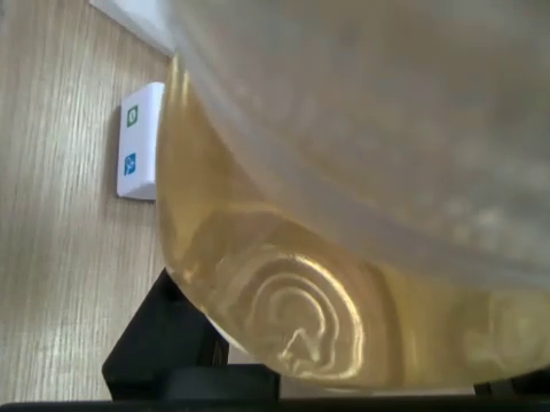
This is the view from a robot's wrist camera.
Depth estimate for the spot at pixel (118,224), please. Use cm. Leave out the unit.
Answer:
33.5
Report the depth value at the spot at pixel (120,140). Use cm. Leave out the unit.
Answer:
34.3
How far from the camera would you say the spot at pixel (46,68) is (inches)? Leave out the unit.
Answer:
12.6
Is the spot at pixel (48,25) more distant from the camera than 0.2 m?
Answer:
yes
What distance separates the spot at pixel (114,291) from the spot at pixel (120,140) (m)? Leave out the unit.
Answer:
0.132
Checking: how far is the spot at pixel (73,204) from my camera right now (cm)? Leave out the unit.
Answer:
31.3
